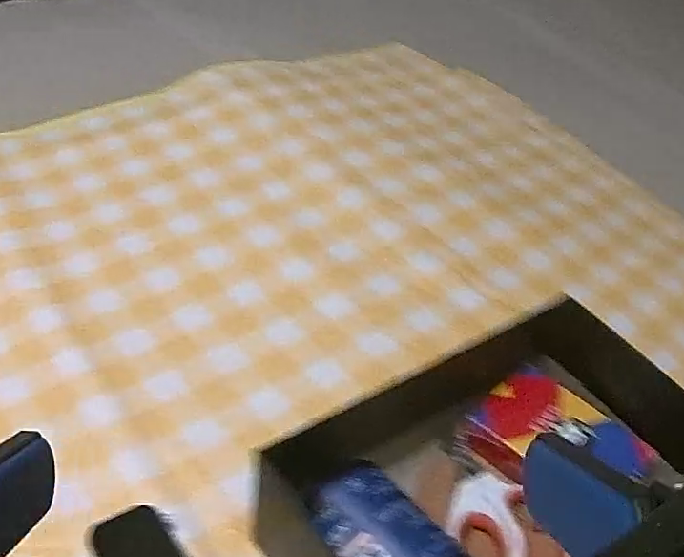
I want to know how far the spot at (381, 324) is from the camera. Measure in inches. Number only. 16.9
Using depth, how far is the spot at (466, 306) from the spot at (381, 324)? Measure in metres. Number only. 0.062
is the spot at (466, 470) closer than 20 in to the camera yes
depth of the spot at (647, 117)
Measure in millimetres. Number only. 733
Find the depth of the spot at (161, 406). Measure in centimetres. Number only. 36.2
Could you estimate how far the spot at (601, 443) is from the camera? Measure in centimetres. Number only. 34.1
